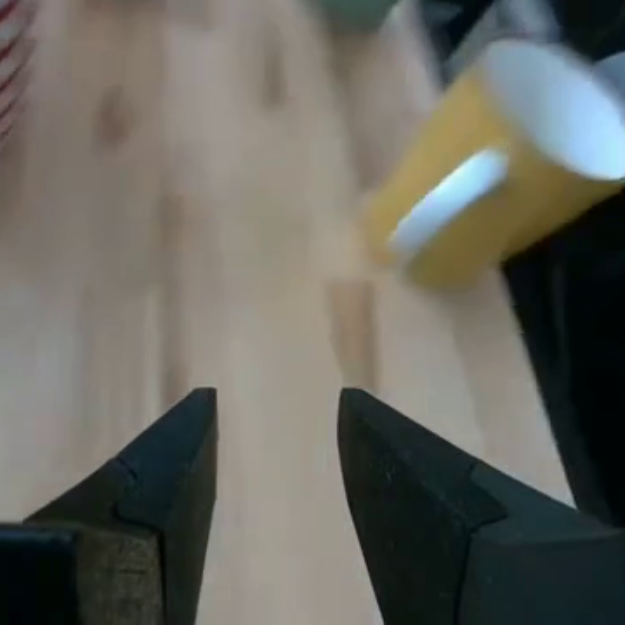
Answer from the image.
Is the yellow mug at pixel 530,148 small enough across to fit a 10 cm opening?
Yes

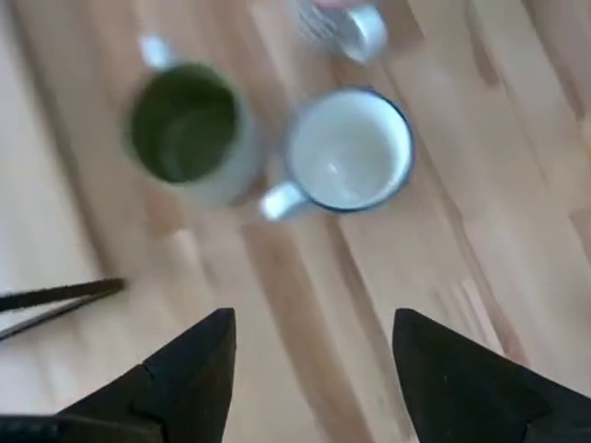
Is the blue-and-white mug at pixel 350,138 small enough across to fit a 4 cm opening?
No

